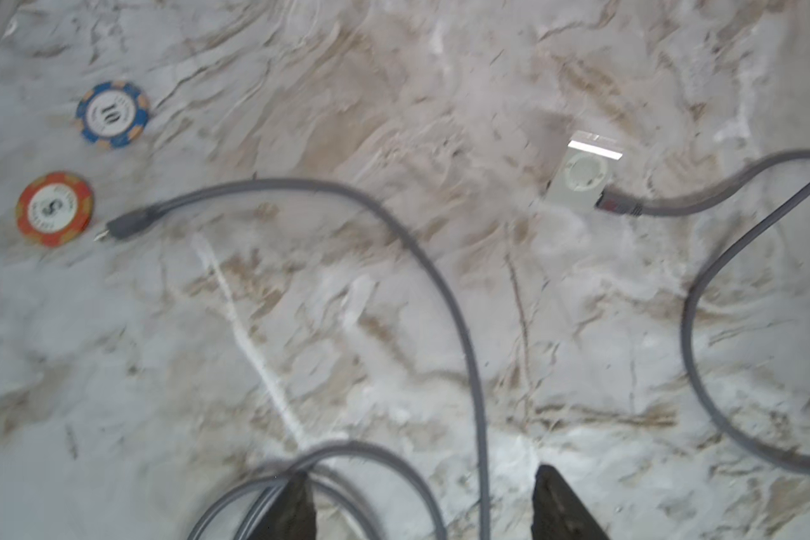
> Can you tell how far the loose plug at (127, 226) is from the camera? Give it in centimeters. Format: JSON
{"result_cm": 23.3}
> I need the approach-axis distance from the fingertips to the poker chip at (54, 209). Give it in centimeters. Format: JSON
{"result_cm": 16.2}
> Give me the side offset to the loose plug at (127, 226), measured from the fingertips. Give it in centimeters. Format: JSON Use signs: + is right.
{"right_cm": -16.1}
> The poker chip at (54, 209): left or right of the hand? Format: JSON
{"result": "left"}
